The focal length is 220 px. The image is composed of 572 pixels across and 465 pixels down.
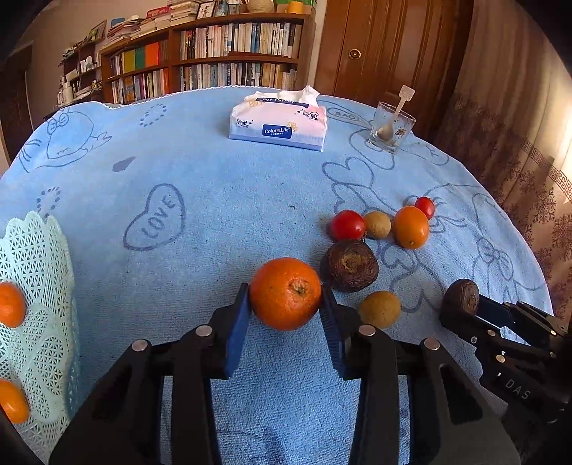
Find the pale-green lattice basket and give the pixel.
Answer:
(38, 251)

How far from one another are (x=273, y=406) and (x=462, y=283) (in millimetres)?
161

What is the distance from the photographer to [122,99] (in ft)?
3.833

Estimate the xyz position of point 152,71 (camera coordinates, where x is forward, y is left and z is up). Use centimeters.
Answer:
(100.9, 91.9, 113.5)

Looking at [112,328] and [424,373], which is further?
[112,328]

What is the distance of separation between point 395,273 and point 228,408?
0.158 metres

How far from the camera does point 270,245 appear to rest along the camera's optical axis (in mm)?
170

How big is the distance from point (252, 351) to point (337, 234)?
108mm

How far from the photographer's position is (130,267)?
0.447 feet

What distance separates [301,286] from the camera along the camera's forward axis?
103mm

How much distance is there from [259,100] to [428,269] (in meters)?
0.287

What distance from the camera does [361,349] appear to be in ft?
0.225

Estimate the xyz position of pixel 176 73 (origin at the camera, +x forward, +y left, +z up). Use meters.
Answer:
(1.006, 0.689, 1.033)

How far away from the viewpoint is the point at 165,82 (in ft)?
3.474

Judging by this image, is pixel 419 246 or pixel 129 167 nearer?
pixel 419 246

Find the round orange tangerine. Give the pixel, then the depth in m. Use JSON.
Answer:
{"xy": [285, 293], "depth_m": 0.100}

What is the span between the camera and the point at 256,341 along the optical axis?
0.121 m

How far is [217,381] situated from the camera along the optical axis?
10.0cm

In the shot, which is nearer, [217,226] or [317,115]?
[217,226]
